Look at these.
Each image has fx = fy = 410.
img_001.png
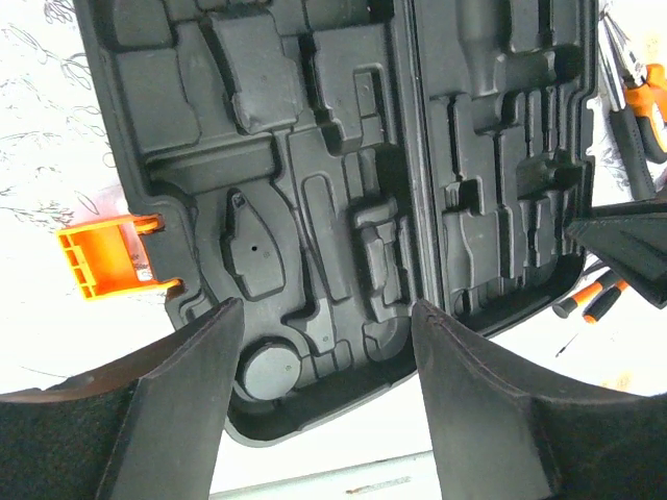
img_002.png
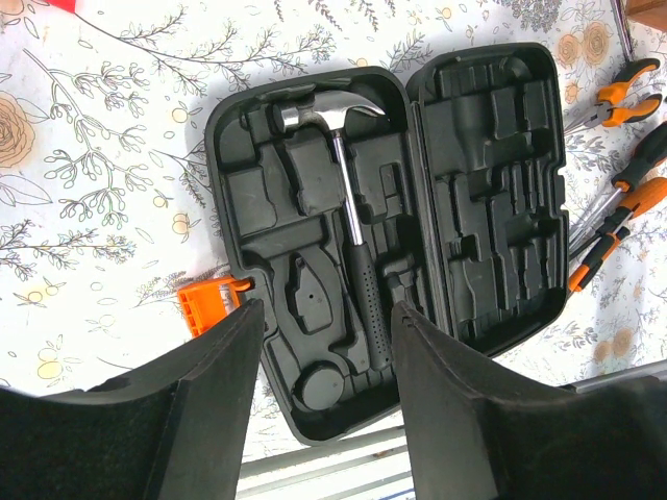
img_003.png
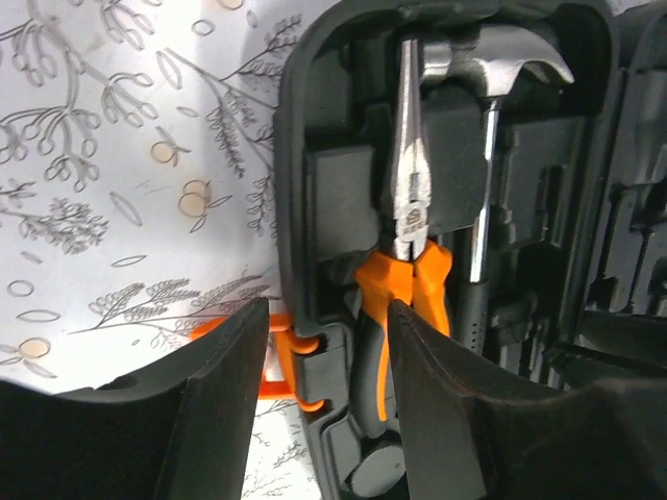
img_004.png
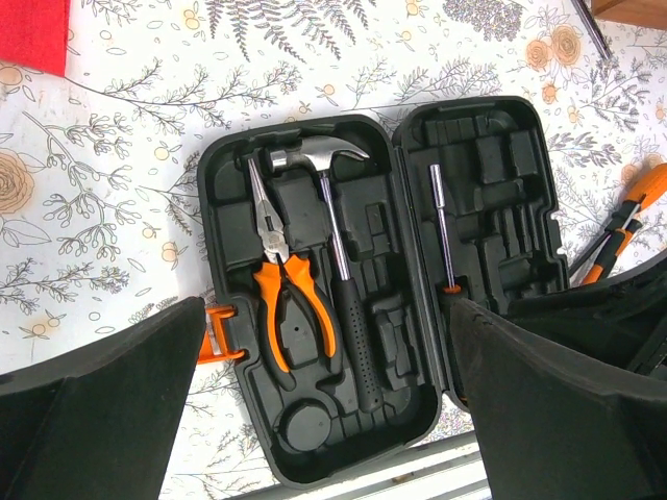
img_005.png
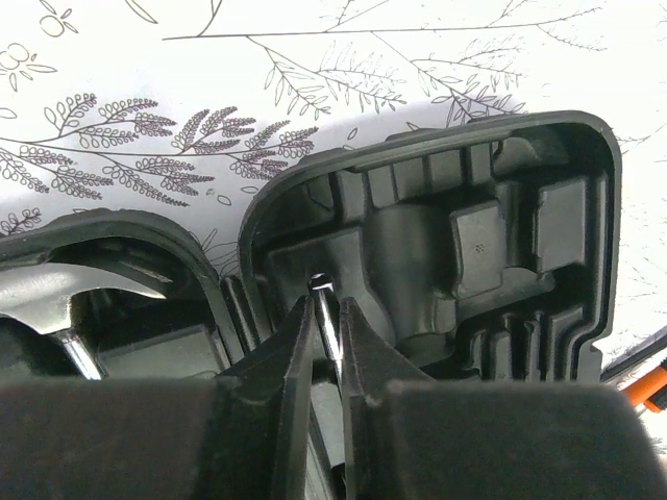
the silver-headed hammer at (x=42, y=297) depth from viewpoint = 5.0 in
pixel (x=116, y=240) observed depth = 5.5 in
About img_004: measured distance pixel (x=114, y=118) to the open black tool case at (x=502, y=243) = 12.3 in
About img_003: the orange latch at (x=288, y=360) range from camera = 6.1 in
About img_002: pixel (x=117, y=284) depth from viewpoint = 9.8 in
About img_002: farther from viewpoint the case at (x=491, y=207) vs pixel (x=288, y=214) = the case at (x=491, y=207)
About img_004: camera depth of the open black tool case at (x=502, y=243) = 13.7 in
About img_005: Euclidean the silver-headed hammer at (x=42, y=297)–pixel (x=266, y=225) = 2.9 in
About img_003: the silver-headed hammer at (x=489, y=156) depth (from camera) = 6.3 in
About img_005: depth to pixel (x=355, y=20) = 5.4 in
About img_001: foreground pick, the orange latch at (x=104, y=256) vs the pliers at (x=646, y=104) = the orange latch
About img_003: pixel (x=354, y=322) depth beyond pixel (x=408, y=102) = 1.1 in
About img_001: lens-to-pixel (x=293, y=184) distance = 8.2 in
